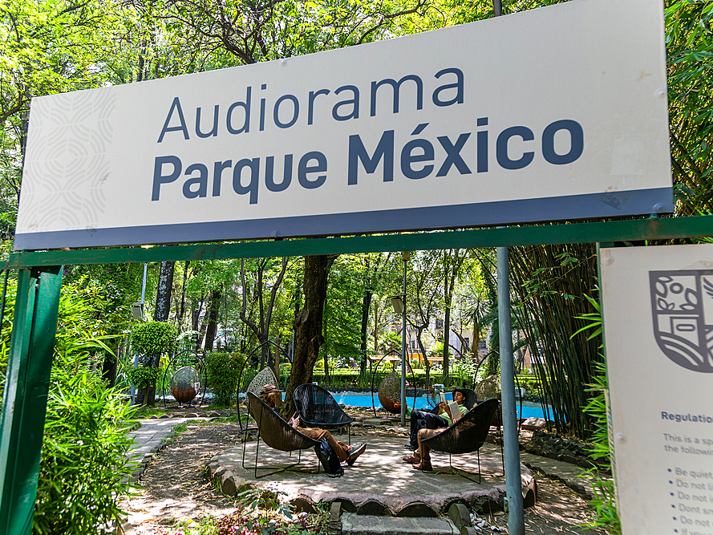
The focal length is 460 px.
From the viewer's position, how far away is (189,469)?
525cm

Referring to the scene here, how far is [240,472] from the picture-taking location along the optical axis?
457 cm

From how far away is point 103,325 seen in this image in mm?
3431

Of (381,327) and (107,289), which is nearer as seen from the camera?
(107,289)

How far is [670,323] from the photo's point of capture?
42.8 inches

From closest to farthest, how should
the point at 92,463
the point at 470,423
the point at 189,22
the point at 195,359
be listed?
the point at 92,463 → the point at 470,423 → the point at 189,22 → the point at 195,359

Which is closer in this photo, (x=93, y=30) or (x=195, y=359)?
(x=93, y=30)

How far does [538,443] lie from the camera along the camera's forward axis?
240 inches

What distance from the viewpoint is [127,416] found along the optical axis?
2187 mm

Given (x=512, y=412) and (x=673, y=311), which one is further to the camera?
(x=512, y=412)

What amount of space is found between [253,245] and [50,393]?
1.19 meters

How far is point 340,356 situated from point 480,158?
1467cm

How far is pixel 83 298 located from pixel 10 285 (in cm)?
43

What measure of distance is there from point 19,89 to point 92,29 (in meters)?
1.70

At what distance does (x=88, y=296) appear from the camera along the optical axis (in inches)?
117

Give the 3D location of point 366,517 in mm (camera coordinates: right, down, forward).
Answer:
(72, 1906, 3471)

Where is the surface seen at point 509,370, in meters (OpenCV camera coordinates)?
(1.04, 0.71, 3.14)

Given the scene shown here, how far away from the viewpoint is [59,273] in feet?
5.31

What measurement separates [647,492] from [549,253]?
406 cm

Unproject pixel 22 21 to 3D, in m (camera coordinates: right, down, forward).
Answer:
(-5.25, -3.87, 6.99)

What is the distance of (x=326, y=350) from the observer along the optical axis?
14.8m

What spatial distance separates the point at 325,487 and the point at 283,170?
138 inches

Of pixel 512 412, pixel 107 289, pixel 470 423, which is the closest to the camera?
pixel 512 412
